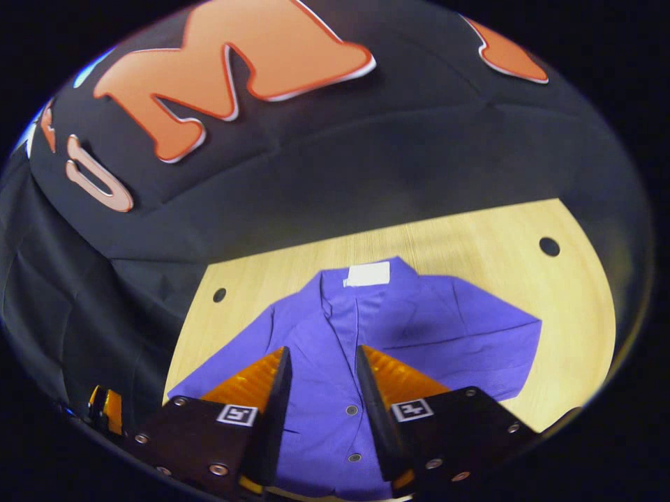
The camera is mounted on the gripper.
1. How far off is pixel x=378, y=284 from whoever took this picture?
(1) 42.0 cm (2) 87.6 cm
1
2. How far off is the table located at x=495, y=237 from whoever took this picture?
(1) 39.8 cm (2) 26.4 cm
1
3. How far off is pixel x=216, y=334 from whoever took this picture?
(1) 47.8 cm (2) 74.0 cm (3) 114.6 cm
1
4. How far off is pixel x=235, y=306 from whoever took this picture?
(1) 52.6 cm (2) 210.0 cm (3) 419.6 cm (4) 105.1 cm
1
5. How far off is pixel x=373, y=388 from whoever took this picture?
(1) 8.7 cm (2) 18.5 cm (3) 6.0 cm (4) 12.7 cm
1
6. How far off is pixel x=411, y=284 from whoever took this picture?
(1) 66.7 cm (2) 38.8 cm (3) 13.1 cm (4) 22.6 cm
2
